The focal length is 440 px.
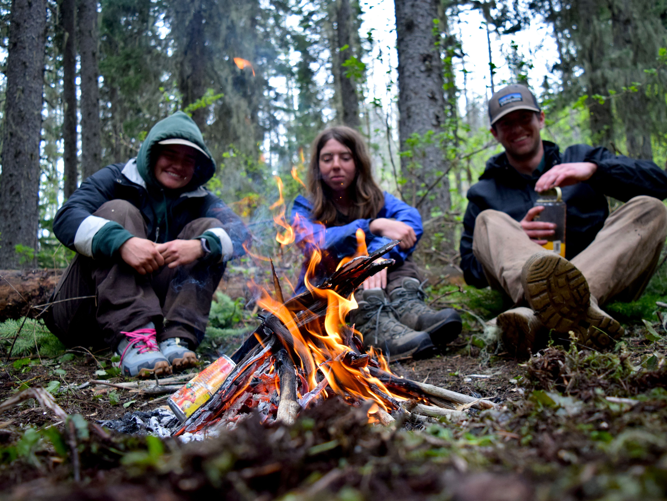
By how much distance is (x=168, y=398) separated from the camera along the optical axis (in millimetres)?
2034

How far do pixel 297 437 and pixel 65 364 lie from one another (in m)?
2.74

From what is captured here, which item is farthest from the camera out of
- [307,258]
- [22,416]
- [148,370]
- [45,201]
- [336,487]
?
[45,201]

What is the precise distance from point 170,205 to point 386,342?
2.06 meters

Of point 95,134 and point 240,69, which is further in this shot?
point 240,69

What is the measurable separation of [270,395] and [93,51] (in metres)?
9.76

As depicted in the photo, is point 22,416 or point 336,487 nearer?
point 336,487

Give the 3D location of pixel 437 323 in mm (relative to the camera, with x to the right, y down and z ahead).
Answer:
(712, 501, 2969)

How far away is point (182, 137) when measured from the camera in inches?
137

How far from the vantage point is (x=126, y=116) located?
10510 millimetres

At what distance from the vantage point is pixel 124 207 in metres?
3.25

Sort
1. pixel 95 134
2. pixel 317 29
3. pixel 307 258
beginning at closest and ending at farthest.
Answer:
1. pixel 307 258
2. pixel 95 134
3. pixel 317 29

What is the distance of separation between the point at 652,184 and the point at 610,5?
7.27 metres

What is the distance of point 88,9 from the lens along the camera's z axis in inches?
356

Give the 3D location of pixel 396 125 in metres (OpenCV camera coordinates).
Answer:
(1.32, -2.60, 9.02)

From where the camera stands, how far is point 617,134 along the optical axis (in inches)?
359

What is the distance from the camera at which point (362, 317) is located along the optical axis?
325 cm

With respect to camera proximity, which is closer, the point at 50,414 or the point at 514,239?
the point at 50,414

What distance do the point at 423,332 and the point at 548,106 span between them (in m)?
6.78

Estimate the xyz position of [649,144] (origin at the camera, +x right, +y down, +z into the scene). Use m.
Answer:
(6.18, -2.06, 8.32)

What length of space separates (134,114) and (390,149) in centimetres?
734

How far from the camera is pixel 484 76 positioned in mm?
5466

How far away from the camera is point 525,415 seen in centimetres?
123
